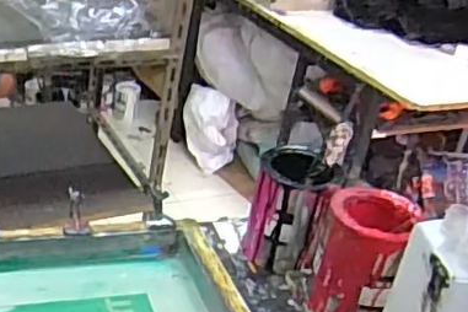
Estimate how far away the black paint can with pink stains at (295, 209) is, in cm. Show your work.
Edges: (304, 146), (276, 272)
True size ≈ 17.6 cm
Apparent size = √((304 − 276)² + (272 − 146)²) = 129 px
Focal length ≈ 690 px
Depth = focal length × true size / apparent size = 690 × 17.6 / 129 = 94.1 cm
